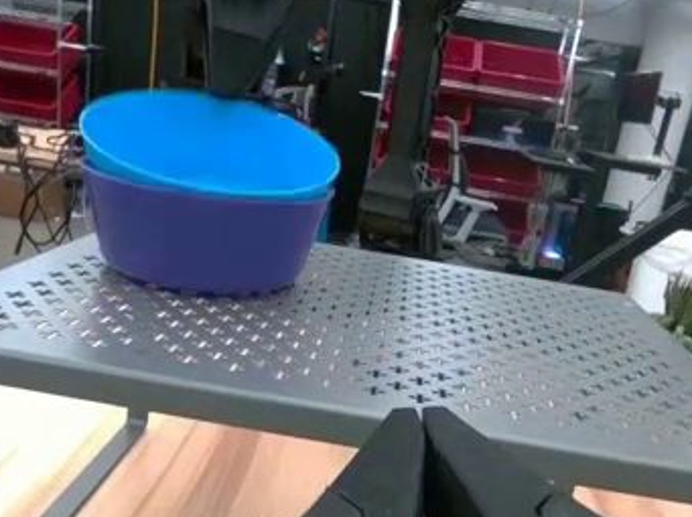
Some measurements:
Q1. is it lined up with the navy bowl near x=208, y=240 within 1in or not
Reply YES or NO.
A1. NO

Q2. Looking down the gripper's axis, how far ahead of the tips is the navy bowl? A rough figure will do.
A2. 6in

